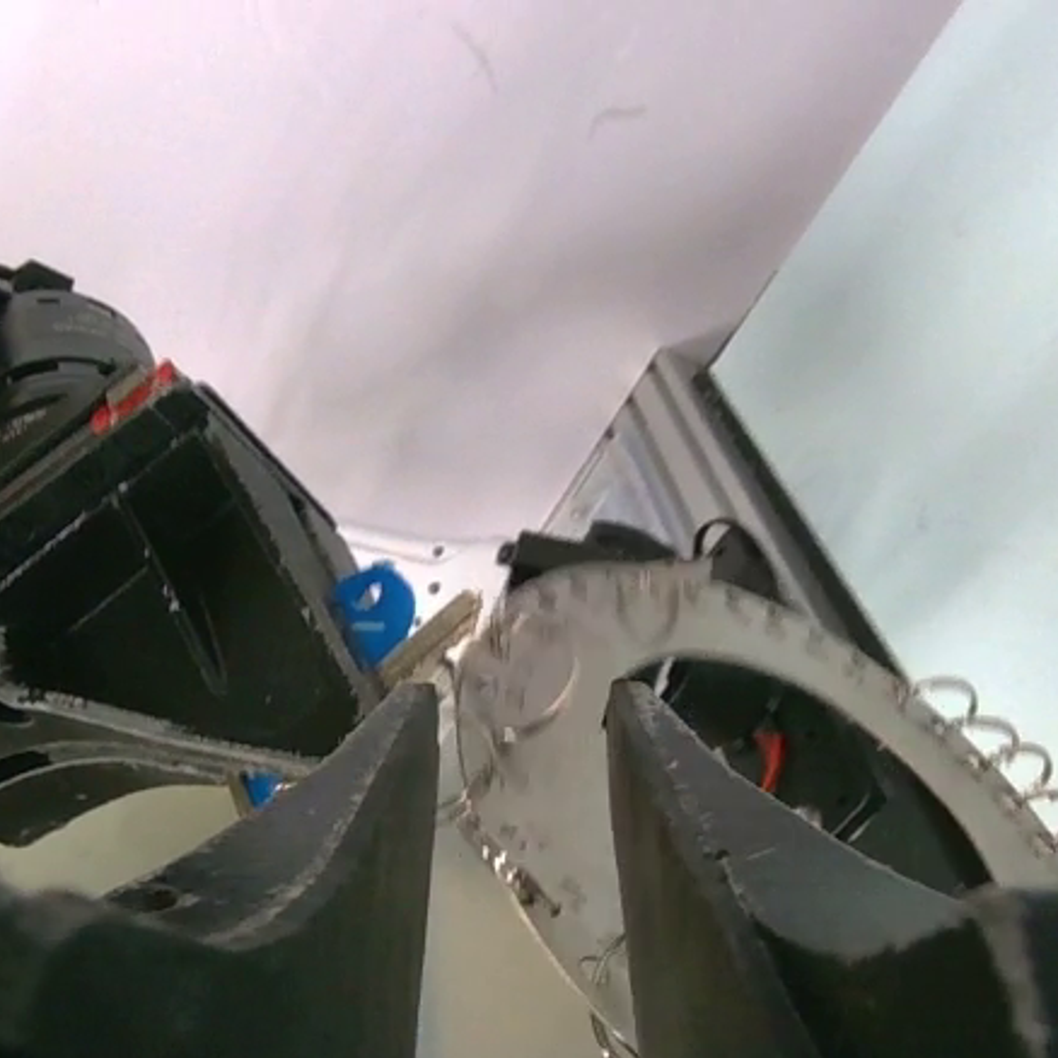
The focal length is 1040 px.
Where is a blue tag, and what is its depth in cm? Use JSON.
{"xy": [370, 605], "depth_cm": 18.1}
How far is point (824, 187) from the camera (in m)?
0.688
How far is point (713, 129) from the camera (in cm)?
65.7
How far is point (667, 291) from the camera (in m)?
0.720
